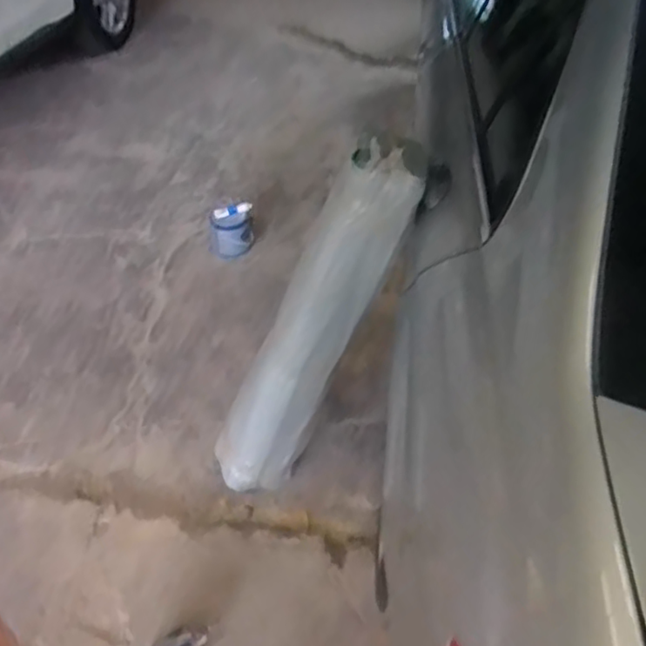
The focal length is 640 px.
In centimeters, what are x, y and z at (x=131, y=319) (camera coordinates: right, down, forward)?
(-71.6, -1.2, 239.6)

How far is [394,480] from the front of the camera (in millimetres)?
1230

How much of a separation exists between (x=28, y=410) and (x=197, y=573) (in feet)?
2.634

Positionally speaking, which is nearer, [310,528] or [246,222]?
[310,528]

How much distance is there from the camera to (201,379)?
2.147 m

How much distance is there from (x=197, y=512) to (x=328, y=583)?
41.7 cm

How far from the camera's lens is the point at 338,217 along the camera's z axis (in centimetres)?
127.7

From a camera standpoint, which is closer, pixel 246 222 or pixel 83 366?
pixel 83 366

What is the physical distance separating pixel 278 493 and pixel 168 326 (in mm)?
908

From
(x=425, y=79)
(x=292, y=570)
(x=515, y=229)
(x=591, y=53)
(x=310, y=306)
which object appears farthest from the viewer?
(x=425, y=79)

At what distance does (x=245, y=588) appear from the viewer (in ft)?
5.251

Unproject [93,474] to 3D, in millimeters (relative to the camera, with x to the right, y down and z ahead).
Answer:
(-665, 440, 1863)

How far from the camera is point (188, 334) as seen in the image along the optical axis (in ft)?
7.831

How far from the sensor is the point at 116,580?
1.687m

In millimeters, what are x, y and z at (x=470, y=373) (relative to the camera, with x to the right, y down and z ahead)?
(261, 88, 1134)

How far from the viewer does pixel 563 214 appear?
1.022 m

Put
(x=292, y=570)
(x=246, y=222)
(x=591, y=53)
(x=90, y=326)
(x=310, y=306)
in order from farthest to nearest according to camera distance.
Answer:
(x=246, y=222)
(x=90, y=326)
(x=292, y=570)
(x=310, y=306)
(x=591, y=53)

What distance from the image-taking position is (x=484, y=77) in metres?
1.959

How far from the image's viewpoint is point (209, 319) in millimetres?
2461

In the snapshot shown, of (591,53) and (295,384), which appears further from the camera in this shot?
(295,384)

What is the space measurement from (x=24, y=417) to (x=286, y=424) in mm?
941

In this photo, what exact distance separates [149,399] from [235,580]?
2.221 ft

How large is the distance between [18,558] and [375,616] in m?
0.956
